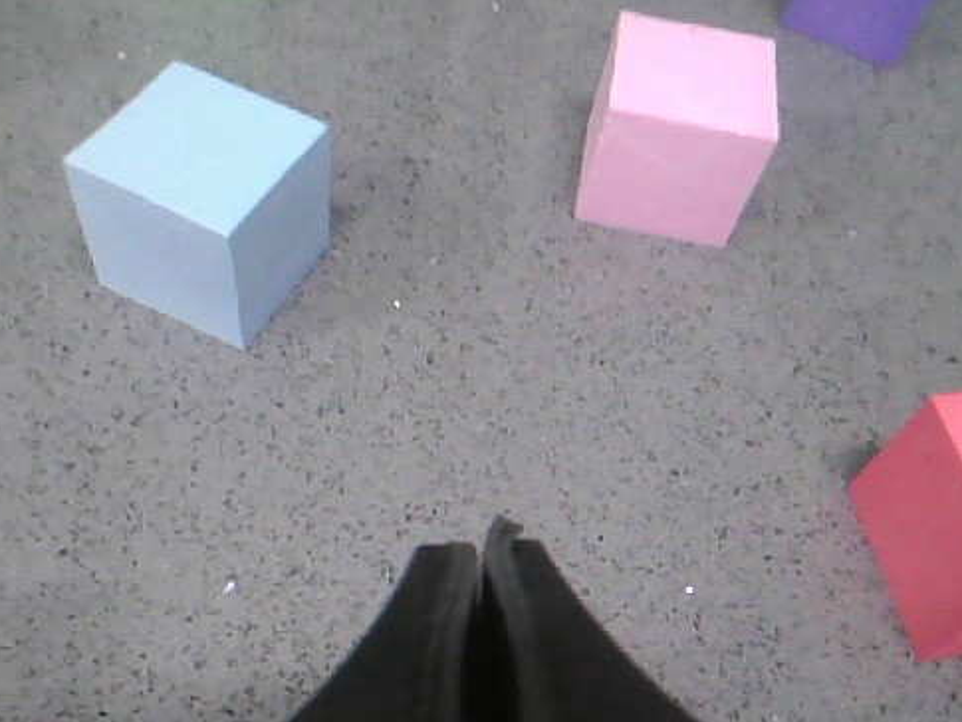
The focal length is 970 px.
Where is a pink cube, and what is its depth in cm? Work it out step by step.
Position in the image: (685, 118)
Edges: (663, 234), (703, 26)
Apparent span = √((703 - 663)² + (234 - 26)²) = 212 px
Actual span ≈ 8.1 cm
Distance from the camera = focal length × actual span / apparent span = 970 × 8.1 / 212 = 37.1 cm
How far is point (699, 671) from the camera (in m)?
0.294
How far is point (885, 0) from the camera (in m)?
0.454
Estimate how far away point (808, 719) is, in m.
0.290
